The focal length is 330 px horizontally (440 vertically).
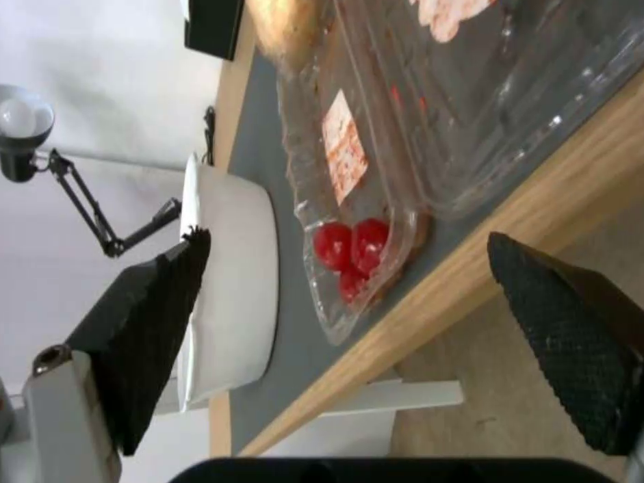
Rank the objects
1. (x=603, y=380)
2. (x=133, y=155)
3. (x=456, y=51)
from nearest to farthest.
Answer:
(x=603, y=380)
(x=456, y=51)
(x=133, y=155)

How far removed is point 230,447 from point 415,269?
0.475m

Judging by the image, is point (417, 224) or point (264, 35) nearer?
point (417, 224)

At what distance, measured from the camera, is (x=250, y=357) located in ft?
1.178

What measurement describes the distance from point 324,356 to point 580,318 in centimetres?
20.6

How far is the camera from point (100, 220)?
0.883 meters

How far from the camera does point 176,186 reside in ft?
3.626

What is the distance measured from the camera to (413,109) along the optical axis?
0.183 m

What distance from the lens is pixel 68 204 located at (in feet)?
3.170

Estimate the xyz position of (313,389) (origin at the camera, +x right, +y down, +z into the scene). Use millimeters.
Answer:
(-7, 93, 281)

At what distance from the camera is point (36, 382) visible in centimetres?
6.5

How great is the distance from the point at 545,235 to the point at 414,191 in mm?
60

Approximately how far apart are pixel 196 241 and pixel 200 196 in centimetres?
23.4

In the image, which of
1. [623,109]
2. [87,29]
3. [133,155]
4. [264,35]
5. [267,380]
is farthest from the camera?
[133,155]

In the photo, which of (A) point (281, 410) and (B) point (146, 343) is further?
(A) point (281, 410)

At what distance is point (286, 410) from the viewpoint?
0.333 metres

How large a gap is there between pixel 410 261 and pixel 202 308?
204mm

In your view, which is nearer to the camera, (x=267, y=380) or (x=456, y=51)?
(x=456, y=51)

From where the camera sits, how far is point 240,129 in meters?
0.586

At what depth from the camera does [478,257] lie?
14.9 cm

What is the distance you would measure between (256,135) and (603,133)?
17.06 inches

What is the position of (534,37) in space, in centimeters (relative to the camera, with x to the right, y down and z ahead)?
(8.3, -5.9, 12.7)

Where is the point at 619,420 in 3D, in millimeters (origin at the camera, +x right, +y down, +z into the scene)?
(63, 28, 70)
